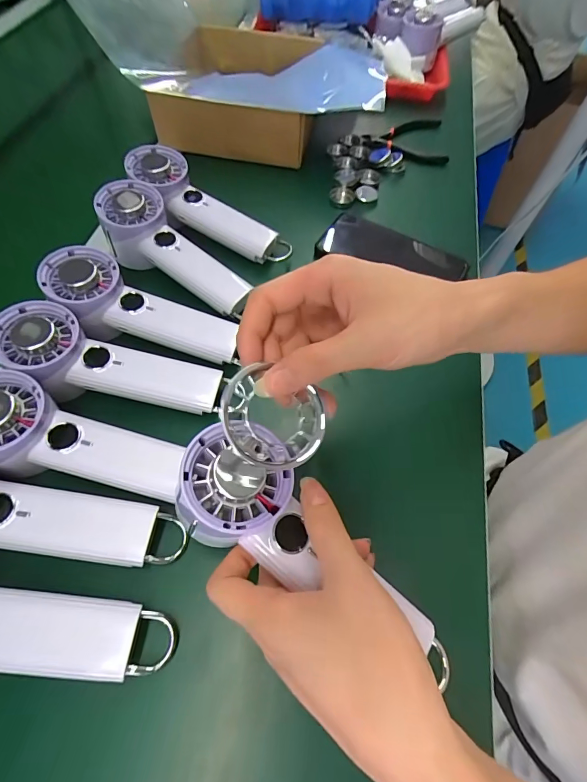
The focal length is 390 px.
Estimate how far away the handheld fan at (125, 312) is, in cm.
34.6
